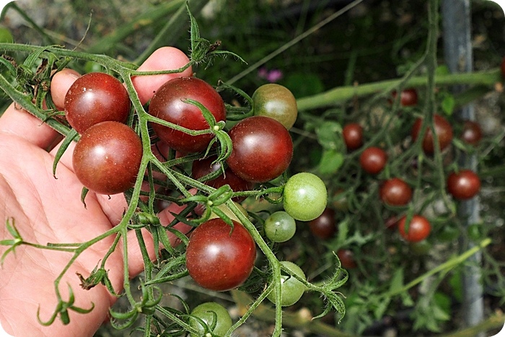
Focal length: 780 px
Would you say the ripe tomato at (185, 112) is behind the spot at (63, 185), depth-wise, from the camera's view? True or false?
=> False
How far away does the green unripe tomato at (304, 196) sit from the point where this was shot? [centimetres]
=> About 30.3 cm from the camera.
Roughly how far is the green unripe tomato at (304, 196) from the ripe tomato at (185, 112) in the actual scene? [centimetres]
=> 5.6 cm or so.
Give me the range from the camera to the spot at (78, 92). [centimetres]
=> Roughly 30.4 cm.
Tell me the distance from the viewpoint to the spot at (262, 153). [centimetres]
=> Roughly 29.9 cm from the viewpoint.
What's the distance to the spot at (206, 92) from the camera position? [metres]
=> That's 0.303 m.
